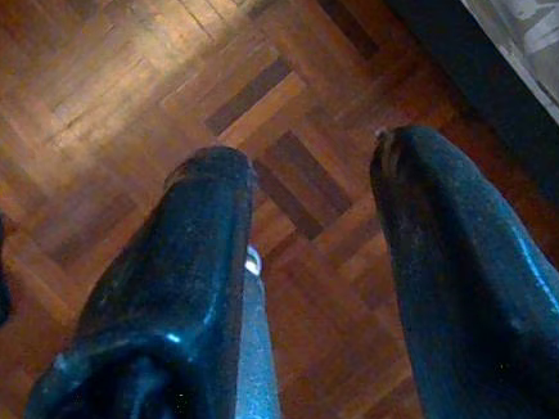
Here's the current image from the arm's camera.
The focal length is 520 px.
Prompt: What's the camera's distance to point <58, 79>? Give it in millimeters. Format: JSON
Response: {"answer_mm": 623}

Prompt: Which of point <163, 138> and point <189, 180> is the camera farther from? Format: JSON
Response: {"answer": "point <163, 138>"}

Prompt: How far does the camera sit from point <184, 266>? Give it in millimeters. Format: JSON
Response: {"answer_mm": 61}

Prompt: Estimate the real-world distance between point <140, 194> and point <375, 90>. Give it in millimeters. Format: JSON
Response: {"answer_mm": 323}

